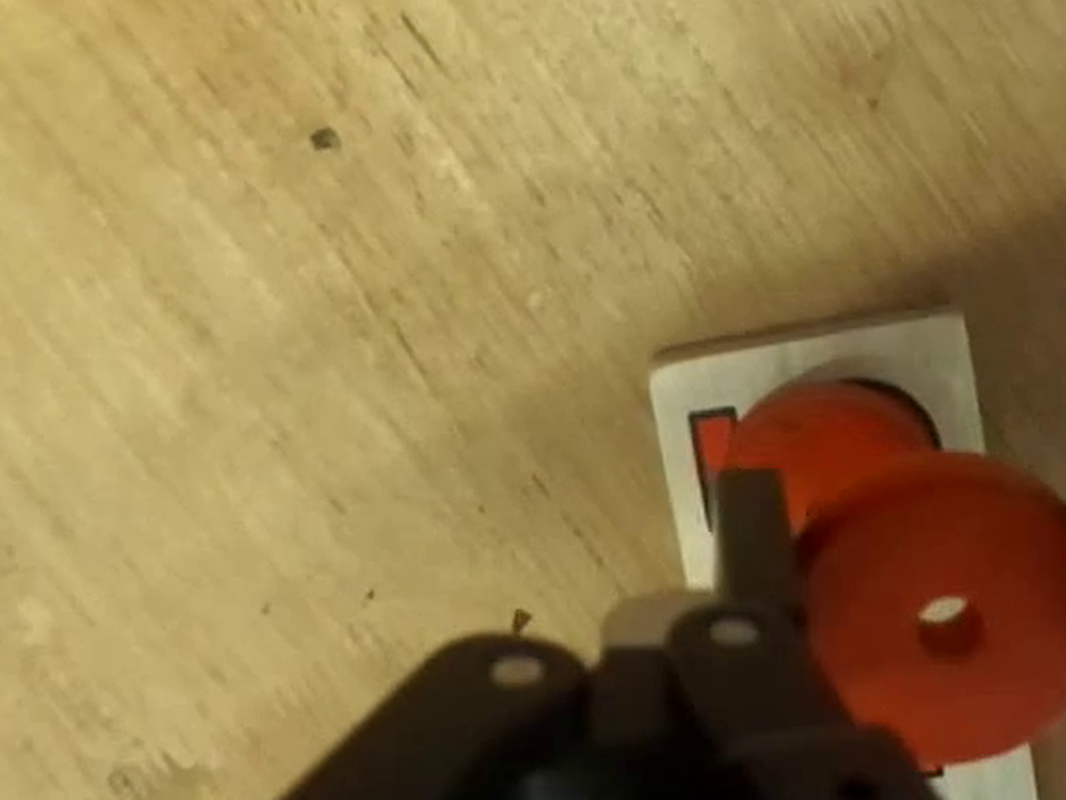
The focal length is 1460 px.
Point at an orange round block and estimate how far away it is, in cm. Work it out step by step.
Pixel: (947, 548)
Opposite edges: (876, 471), (1035, 732)
Span in pixels = sqrt((1035 - 876)^2 + (732 - 471)^2) = 306 px
Actual span ≈ 3.5 cm
Depth = focal length * actual span / span in pixels = 1460 * 3.5 / 306 = 16.7 cm
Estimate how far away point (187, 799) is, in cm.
27.7
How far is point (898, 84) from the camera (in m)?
0.242
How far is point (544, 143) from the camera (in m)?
0.248
